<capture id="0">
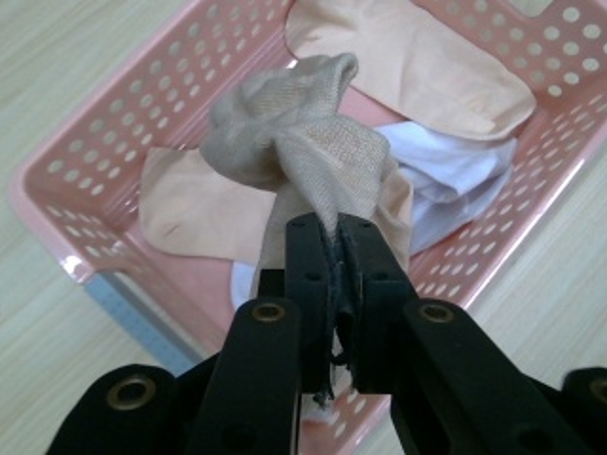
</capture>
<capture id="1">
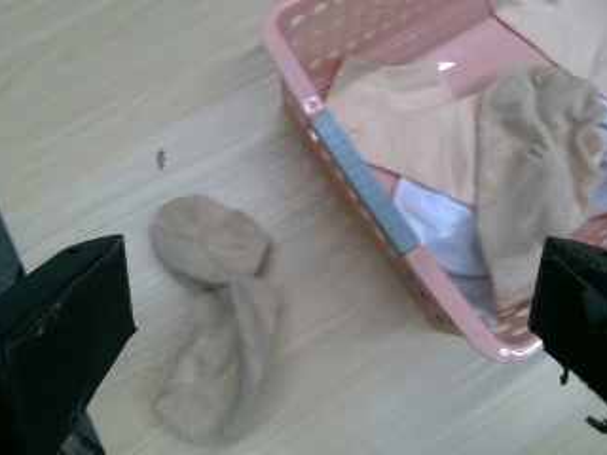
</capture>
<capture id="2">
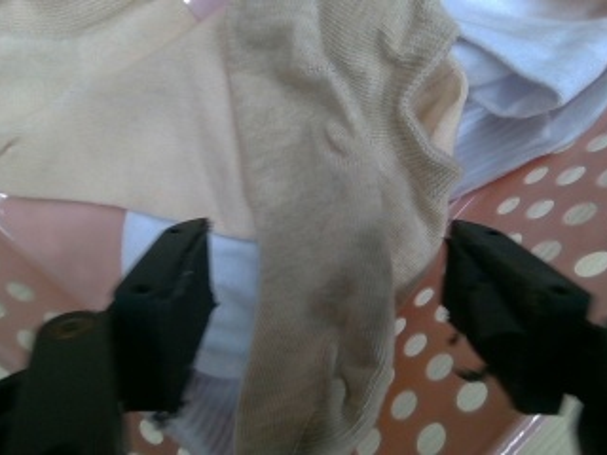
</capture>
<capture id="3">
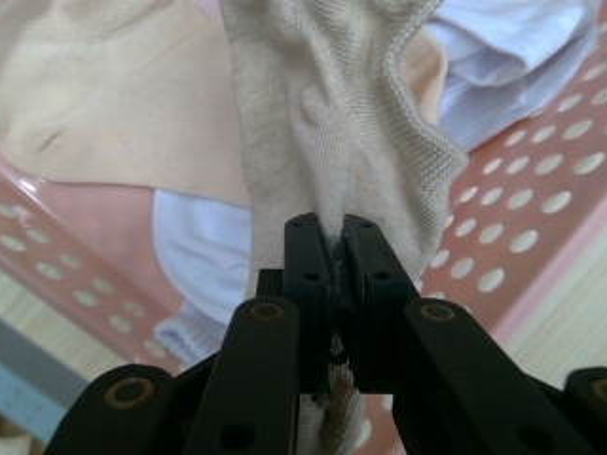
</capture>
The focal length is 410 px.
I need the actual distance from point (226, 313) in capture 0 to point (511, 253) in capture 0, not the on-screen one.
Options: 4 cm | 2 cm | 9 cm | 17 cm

17 cm

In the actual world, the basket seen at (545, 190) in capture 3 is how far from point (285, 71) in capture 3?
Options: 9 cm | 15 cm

9 cm

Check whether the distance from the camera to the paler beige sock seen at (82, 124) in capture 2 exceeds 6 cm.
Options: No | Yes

Yes

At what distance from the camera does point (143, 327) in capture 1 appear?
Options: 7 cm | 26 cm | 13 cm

26 cm

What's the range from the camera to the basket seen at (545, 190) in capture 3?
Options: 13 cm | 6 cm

13 cm

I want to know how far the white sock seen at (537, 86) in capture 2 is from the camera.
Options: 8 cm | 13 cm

13 cm

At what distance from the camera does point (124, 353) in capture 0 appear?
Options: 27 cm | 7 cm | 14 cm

27 cm

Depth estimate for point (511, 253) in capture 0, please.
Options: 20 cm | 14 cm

20 cm

